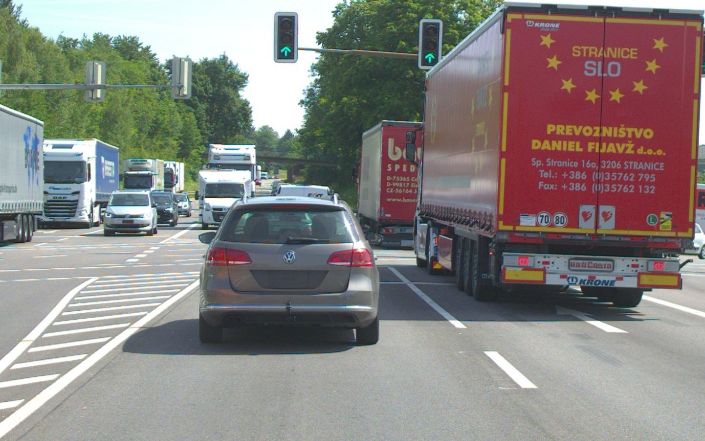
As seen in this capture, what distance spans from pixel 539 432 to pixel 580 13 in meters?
11.1

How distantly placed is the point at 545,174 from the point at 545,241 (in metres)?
0.83

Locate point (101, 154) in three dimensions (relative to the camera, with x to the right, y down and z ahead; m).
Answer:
(-11.19, -2.93, 74.73)

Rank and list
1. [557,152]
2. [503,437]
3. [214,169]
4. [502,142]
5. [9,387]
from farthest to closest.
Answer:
[214,169], [502,142], [557,152], [9,387], [503,437]

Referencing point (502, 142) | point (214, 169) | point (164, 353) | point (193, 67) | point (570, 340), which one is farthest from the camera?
point (214, 169)

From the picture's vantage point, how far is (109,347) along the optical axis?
16.2 meters

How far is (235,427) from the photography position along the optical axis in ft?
35.3

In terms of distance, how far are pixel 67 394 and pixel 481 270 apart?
1392 centimetres

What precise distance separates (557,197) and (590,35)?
6.73 ft

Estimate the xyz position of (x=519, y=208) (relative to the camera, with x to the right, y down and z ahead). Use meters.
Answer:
(2.09, -0.14, 21.04)

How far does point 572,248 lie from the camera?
2454 cm

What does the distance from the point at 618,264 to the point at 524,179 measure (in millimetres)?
1745

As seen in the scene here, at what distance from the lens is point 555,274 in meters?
21.3

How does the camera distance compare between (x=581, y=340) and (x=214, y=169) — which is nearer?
(x=581, y=340)

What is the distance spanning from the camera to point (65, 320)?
19.9 m

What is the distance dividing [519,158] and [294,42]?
83.3 ft

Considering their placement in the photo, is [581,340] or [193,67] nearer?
[581,340]

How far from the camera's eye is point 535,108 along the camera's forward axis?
21030 millimetres

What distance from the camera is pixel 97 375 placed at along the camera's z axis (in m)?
13.8

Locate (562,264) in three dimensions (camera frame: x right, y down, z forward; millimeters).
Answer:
(2679, 549, 21384)

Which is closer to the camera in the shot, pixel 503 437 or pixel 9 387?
pixel 503 437

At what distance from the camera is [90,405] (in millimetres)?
11872

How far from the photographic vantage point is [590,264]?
21.5 metres
